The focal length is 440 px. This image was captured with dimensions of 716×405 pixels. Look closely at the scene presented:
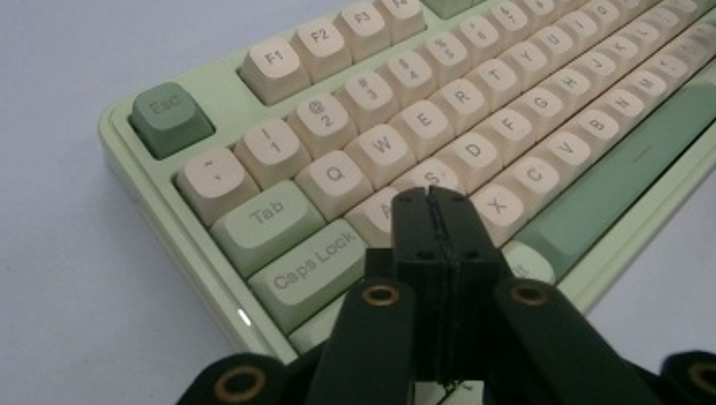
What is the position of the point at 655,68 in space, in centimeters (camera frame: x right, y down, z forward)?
(12.4, -5.6, 17.7)

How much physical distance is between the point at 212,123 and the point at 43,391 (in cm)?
8.9

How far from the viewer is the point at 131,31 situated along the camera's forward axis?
0.205 metres

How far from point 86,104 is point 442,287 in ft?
0.559

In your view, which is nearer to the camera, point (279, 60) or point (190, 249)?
point (190, 249)

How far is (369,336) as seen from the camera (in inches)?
2.44

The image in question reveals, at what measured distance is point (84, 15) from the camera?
8.19 inches

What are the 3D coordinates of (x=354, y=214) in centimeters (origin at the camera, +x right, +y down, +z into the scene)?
(-0.1, 0.4, 13.0)

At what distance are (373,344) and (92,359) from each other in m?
0.109

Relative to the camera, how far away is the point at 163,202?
129mm

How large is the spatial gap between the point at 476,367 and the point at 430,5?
6.13 inches

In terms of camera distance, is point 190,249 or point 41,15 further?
point 41,15

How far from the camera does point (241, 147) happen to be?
13.4 cm

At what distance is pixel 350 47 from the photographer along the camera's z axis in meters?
0.162

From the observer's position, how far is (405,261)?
76mm

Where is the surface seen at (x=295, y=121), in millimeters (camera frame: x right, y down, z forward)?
(-19, -26, 140)

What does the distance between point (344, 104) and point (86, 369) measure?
4.34 inches

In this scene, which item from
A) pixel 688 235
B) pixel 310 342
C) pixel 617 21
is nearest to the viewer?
pixel 310 342

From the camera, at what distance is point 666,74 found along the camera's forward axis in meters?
0.175

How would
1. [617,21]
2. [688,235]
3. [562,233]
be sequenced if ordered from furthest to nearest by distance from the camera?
[617,21]
[688,235]
[562,233]

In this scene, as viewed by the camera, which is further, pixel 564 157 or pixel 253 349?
pixel 564 157

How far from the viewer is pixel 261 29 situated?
0.212 m

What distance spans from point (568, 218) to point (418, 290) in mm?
82
